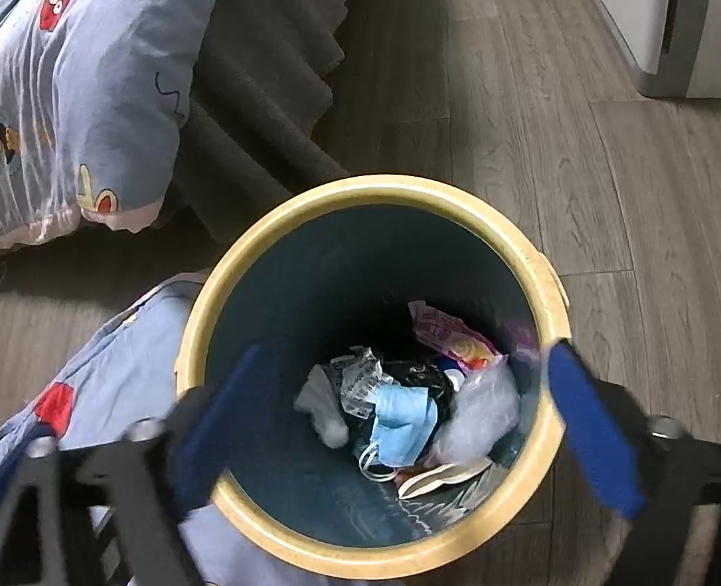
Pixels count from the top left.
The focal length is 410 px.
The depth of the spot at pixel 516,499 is 17.5 cm.
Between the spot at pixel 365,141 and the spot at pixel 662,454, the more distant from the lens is the spot at pixel 365,141.
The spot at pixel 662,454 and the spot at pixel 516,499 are 13.6 cm apart.
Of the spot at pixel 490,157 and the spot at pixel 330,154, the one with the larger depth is the spot at pixel 330,154.
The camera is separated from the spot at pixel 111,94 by 22.1 cm.
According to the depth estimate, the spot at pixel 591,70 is 55.7 cm from the camera.
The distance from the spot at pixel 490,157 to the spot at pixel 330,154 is 27.4 cm.
